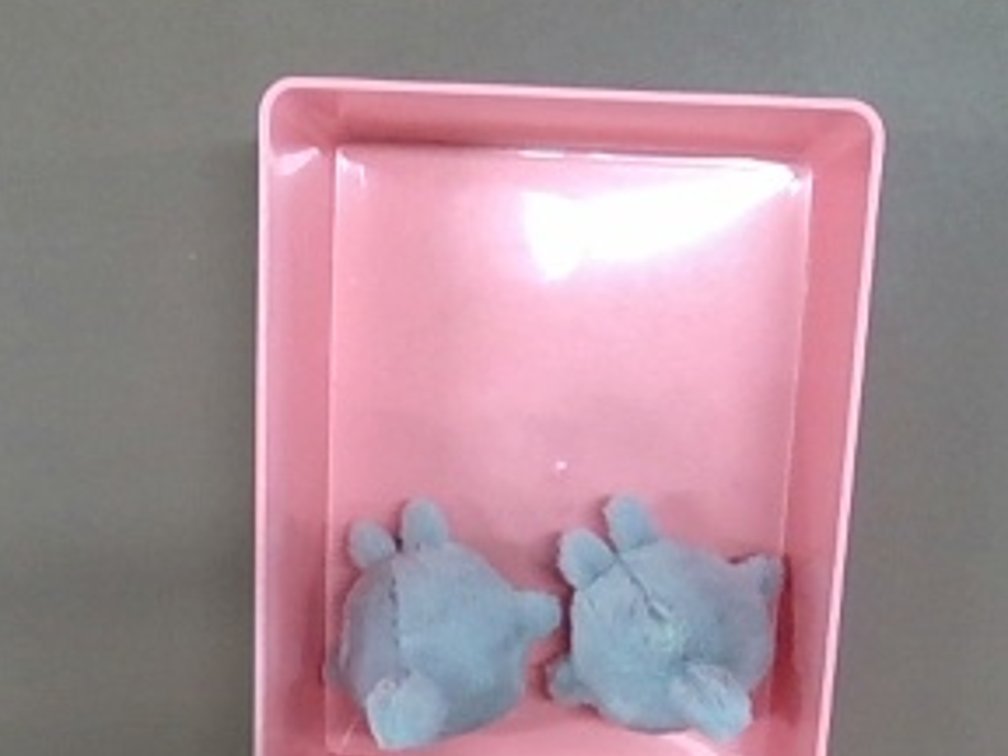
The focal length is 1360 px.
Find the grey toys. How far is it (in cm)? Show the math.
Pixel: (659, 628)
Endpoints: (574, 605), (772, 632)
Size in pixels = sqrt((772 - 574)**2 + (632 - 605)**2) = 200 px
Actual size ~ 9.2 cm
Depth = focal length * actual size / size in pixels = 1360 * 9.2 / 200 = 62.6 cm
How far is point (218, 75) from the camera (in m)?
0.615
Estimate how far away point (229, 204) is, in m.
0.628
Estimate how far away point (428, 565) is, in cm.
61.4
